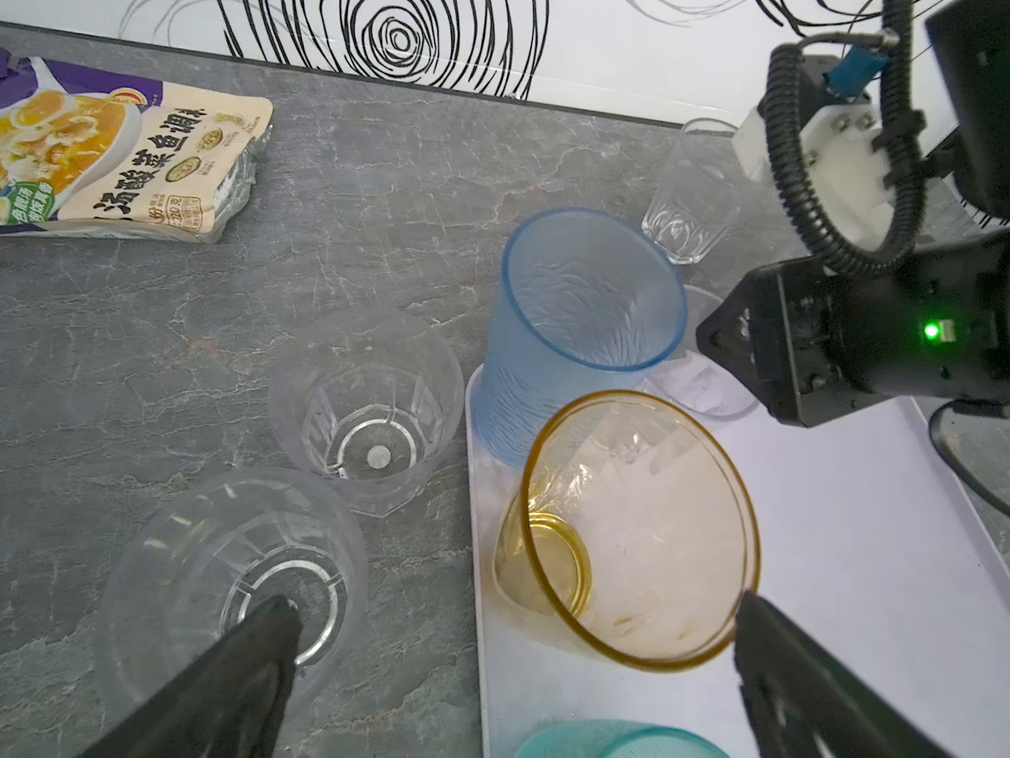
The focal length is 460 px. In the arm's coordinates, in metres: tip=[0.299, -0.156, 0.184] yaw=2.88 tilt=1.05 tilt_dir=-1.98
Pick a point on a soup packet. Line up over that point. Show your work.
Soup packet: at (38, 146)
Spot straight below the gripper: (434, 642)
Offset right in the picture ≈ -0.291 m
Offset up in the picture ≈ 0.269 m
Picture right, in the arm's axes = (cos(yaw), sin(yaw)) = (cos(2.88), sin(2.88)) = (-0.966, 0.259)
Picture up, in the arm's axes = (-sin(yaw), cos(yaw)) = (-0.259, -0.966)
Move = offset right · picture right + offset up · picture up = -0.291 · (-0.966, 0.259) + 0.269 · (-0.259, -0.966) = (0.211, -0.335) m
Goal = tip + move = (0.299, -0.156) + (0.211, -0.335) = (0.510, -0.491) m
Length of the move = √(0.211² + (-0.335)²) = 0.396 m
Lined up before moving (within 0.02 m)? 0.396 ≥ 0.02, so no
